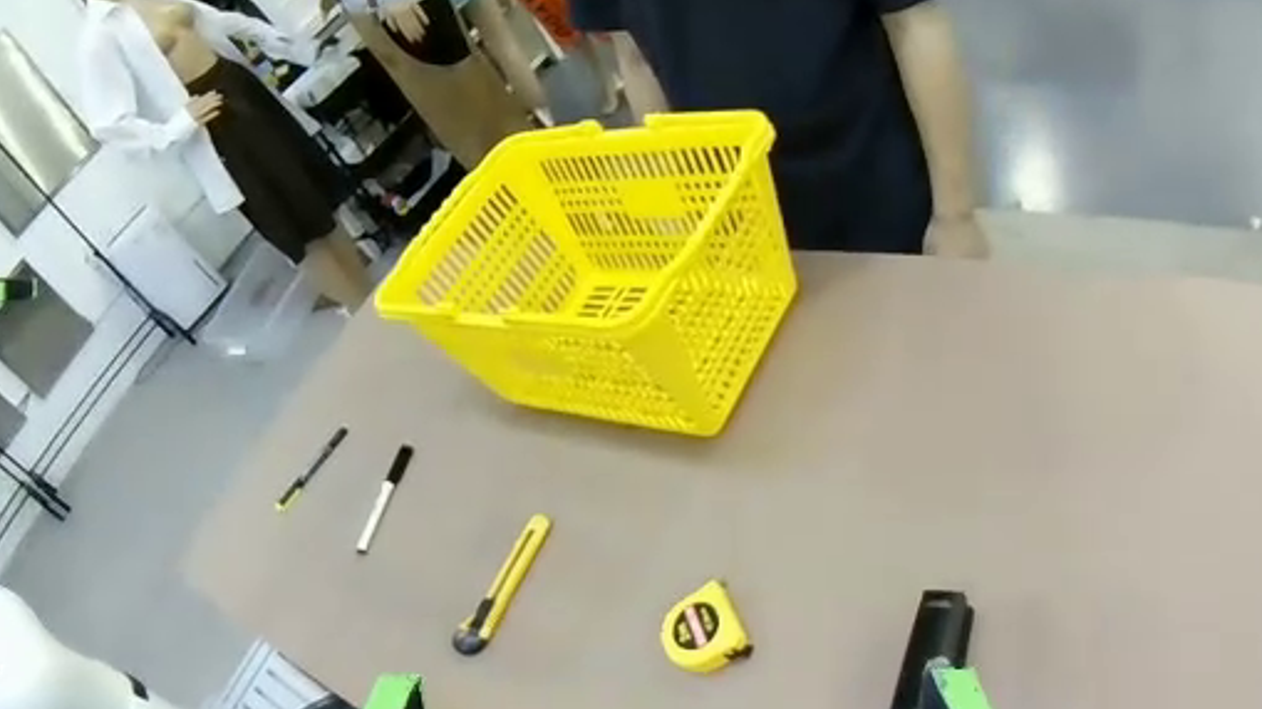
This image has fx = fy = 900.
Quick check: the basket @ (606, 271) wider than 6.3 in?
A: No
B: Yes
B
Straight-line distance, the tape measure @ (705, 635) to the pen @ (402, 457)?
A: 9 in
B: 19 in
B
